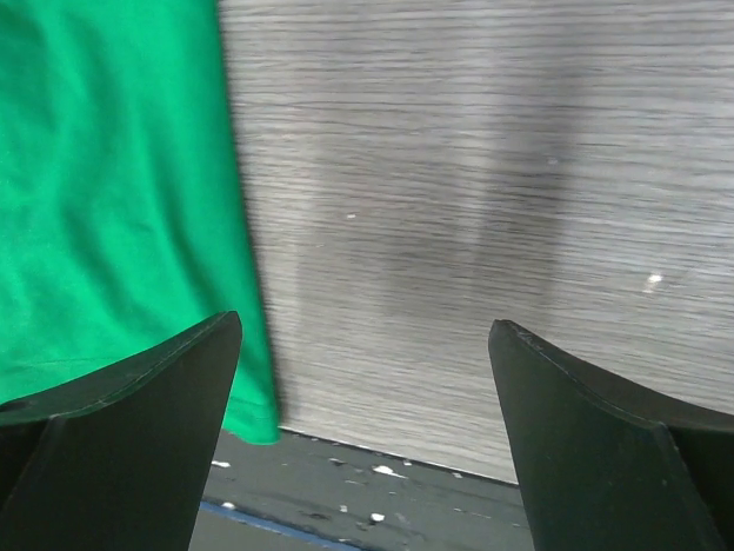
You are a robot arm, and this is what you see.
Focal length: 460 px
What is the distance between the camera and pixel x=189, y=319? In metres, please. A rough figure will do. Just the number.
0.20
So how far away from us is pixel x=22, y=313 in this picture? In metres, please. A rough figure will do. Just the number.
0.24
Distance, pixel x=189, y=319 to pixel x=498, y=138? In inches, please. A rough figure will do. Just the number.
6
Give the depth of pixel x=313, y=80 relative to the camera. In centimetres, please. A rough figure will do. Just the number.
17
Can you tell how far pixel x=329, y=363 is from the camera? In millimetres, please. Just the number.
204
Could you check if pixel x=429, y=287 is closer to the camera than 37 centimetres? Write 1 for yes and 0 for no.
1
